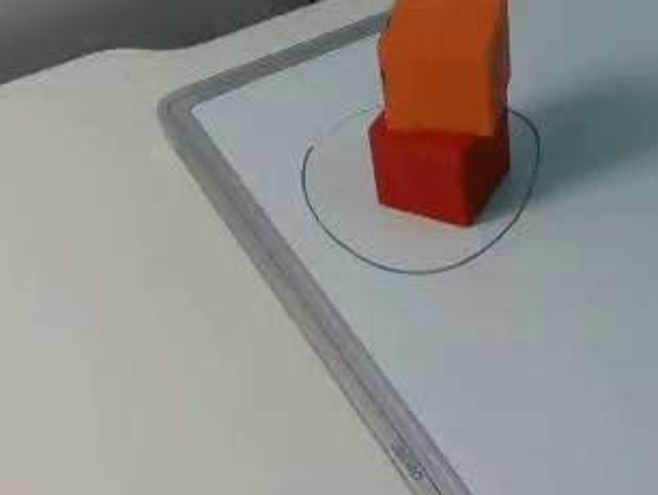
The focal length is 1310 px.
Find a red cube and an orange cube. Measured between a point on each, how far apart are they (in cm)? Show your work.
Red cube: pixel (437, 173), depth ~ 61.2 cm
Orange cube: pixel (444, 54), depth ~ 57.2 cm
Difference across the image ~ 5.0 cm
Depth difference = 61.2 - 57.2 = 4.0 cm
Total distance = sqrt(difference across the image**2 + depth difference**2) = sqrt(5.0**2 + 4.0**2) = 6.4 cm
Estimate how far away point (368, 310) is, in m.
0.60
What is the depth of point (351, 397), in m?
0.56
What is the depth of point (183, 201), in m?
0.68
